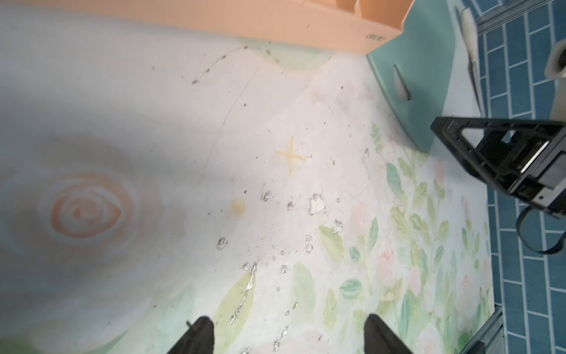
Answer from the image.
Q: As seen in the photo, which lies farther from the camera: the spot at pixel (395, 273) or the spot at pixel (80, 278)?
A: spot at pixel (395, 273)
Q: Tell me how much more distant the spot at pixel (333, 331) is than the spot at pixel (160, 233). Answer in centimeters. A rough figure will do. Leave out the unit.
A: 8
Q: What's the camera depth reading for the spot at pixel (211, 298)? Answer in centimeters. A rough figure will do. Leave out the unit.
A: 15
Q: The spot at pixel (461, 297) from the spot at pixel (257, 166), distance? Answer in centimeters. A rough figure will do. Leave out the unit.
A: 49
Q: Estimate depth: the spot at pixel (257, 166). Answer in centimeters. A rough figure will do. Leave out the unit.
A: 17
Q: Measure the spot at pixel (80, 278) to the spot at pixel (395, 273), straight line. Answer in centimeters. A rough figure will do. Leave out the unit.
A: 30
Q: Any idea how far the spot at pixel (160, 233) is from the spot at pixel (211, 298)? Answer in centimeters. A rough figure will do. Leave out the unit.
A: 5
